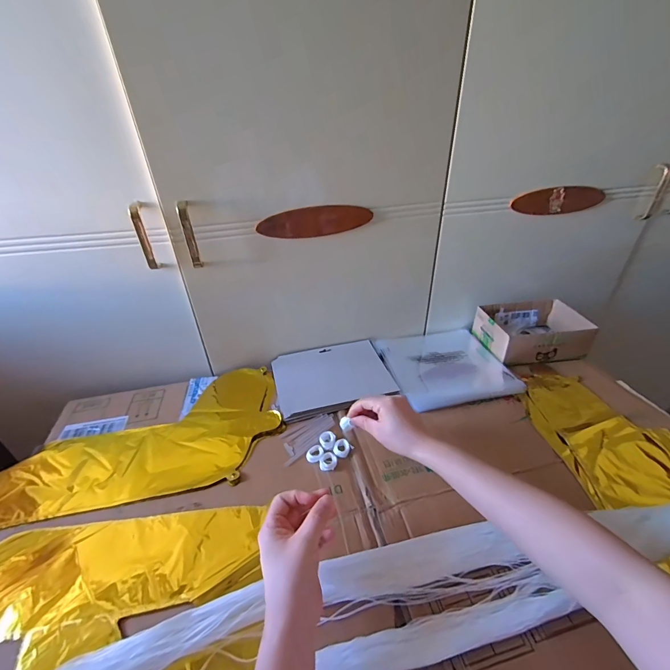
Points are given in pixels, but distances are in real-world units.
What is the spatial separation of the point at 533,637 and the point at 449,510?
0.134m

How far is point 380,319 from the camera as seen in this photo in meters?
0.732

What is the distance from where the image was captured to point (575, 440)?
0.523 m

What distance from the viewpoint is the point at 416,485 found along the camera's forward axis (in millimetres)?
474

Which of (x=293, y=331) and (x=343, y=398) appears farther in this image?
(x=293, y=331)

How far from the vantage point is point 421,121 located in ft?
1.812

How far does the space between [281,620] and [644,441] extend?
0.581 metres

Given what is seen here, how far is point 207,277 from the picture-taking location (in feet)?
2.135

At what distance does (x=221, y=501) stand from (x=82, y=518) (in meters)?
0.176

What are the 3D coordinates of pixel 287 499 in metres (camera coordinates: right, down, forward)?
(-0.049, 0.170, 0.356)

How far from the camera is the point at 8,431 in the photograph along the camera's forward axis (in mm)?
729

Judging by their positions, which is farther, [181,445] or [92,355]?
[92,355]

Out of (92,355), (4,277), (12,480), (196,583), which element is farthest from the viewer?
(92,355)

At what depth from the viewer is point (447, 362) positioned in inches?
26.86

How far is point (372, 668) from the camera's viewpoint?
319 mm

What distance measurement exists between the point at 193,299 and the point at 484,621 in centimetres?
62.2

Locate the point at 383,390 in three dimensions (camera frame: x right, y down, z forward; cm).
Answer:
(8.7, 9.9, 61.3)

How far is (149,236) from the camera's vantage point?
1.731 feet

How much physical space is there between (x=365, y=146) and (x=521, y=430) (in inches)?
21.82

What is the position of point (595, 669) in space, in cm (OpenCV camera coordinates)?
(24.9, 32.0, 33.0)

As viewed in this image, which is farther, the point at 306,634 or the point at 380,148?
the point at 380,148

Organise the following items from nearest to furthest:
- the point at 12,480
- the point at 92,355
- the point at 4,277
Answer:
the point at 12,480 < the point at 4,277 < the point at 92,355

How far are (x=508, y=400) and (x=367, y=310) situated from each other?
313 millimetres
